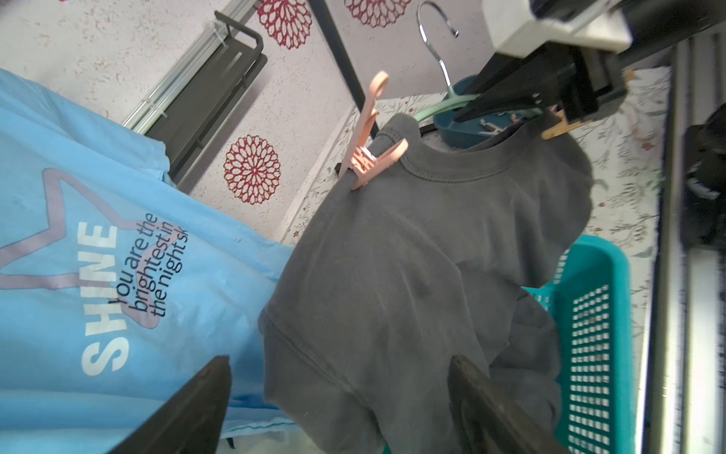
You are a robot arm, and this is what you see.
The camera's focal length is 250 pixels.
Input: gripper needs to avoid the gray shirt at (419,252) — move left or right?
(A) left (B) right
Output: A
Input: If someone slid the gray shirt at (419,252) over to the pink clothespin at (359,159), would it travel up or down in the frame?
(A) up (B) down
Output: A
